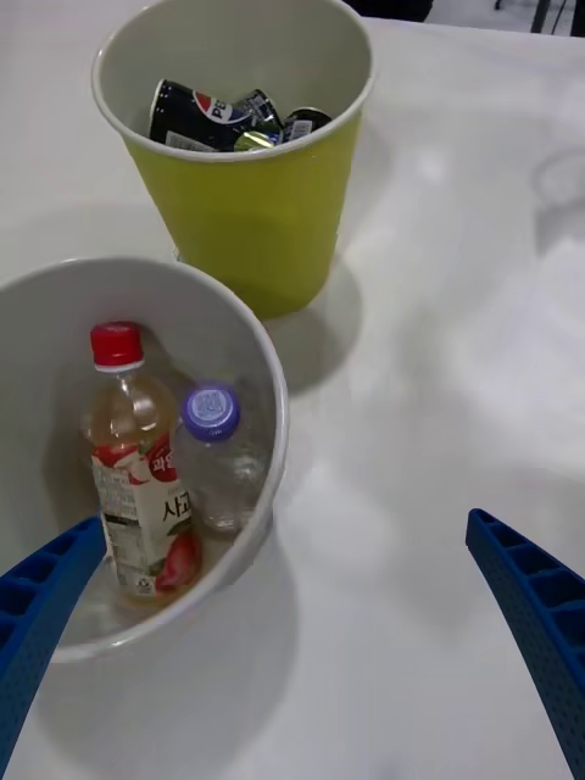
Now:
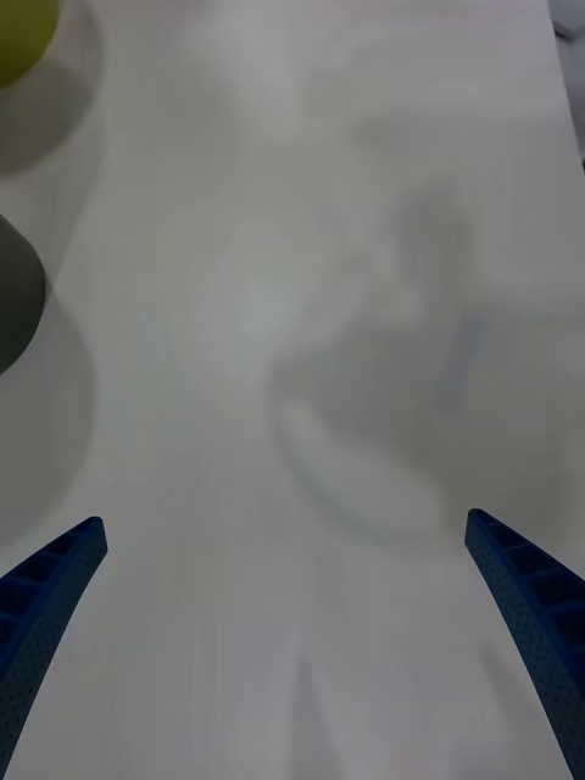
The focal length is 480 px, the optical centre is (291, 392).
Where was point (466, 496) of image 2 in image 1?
out of view
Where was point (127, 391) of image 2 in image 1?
[327, 662]
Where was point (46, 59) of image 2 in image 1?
[309, 312]
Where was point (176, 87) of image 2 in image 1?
[418, 377]
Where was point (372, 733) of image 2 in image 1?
out of view
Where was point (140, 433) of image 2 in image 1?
[332, 711]
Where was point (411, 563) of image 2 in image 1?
out of view
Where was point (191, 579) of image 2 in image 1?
out of view
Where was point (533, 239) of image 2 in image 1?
out of view
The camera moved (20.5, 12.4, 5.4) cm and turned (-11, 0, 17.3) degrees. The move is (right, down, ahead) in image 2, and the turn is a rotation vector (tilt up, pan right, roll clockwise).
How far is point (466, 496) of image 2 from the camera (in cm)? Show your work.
Same point in image 1: out of view, so can't triangulate
Depth ≈ 31.4 cm
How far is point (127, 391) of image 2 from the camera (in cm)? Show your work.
Same point in image 1: (327, 662)
Lens distortion: small
Without the rotation = (327, 662) rotated by (11, 0, -17.3) degrees = (384, 532)
Shift in x = 384 - 127 = 257 px
Pixels from centre = 384 - 291 = 93 px
Depth = (focal length × move right - pixels from centre × move ahead) / shift = (480 × 20.5 - 93 × 5.4) / 257 = (9840 - 502.2) / 257 = 9337.8 / 257 = 36.3 cm
